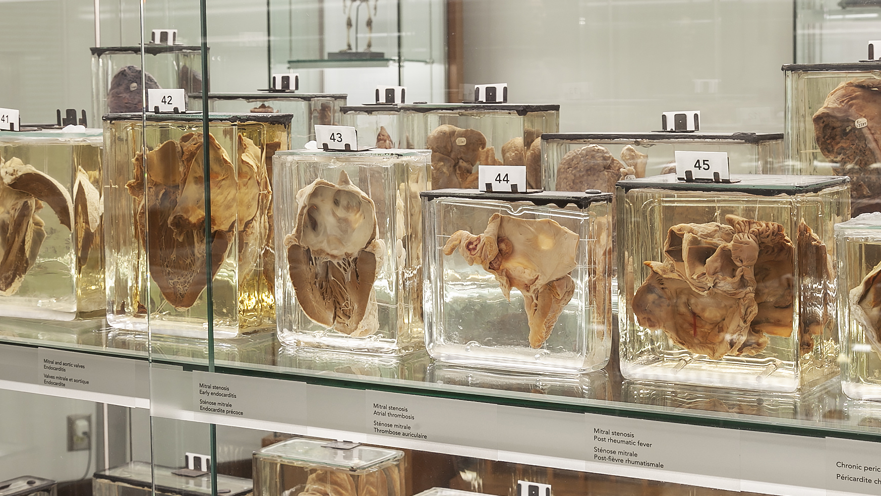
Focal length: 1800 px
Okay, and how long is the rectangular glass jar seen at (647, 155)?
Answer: 0.20 m.
